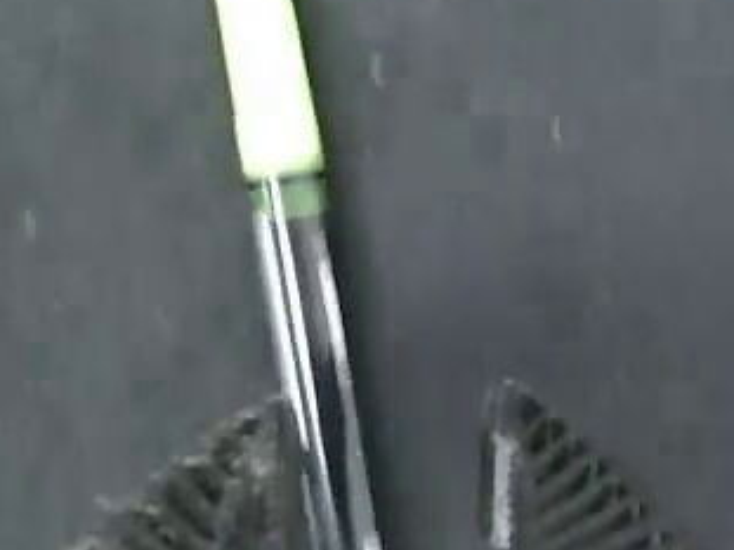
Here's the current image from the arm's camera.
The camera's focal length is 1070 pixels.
Q1. depth from camera for the green-capped pen at (312, 329)
In meters, please. A rough figure will do.
A1. 0.14 meters

Q2. Is the surface at (10, 416) less than 0.29 meters out from the lens? (Y/N)
A2. Y

Q3. For this image, determine the depth of the surface at (728, 234). In meters, please. A rough figure will do.
A3. 0.15 meters

Q4. Would the surface at (374, 298) be more than 0.09 meters from the camera in this shot? (Y/N)
A4. Y

Q5. What's the camera's distance to the surface at (584, 12) (meters)? A rough figure will do.
A5. 0.15 meters

Q6. What's the camera's distance to the surface at (671, 322) (meters)? A rough figure will do.
A6. 0.15 meters

Q7. Please compute the straight-line distance between the green-capped pen at (312, 329) and the surface at (584, 12). In meters, please. A rough figure will do.
A7. 0.06 meters

